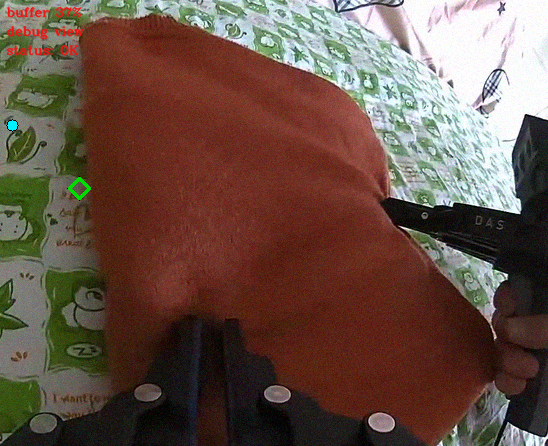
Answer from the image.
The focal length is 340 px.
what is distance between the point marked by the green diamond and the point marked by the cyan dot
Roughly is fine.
0.06 meters

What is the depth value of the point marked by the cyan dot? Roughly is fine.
0.14 meters

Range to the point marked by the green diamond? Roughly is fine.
0.15 meters

